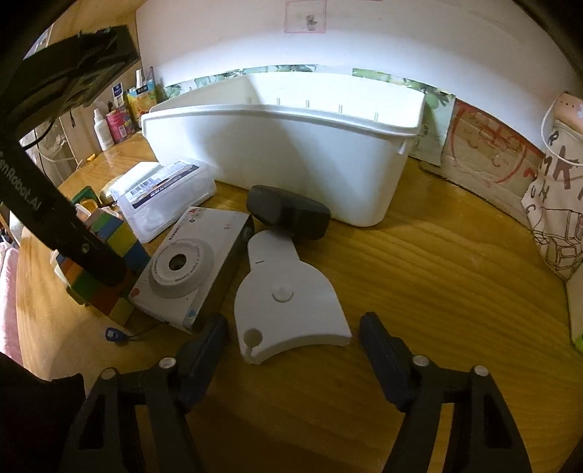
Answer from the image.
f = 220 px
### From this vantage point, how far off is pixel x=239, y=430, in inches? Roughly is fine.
3 in

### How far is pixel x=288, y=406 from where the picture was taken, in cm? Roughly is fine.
9 cm

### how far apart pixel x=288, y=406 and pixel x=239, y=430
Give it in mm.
29 mm

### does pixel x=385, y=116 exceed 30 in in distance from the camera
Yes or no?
No

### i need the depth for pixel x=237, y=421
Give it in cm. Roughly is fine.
9 cm

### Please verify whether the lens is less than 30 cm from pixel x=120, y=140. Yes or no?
No

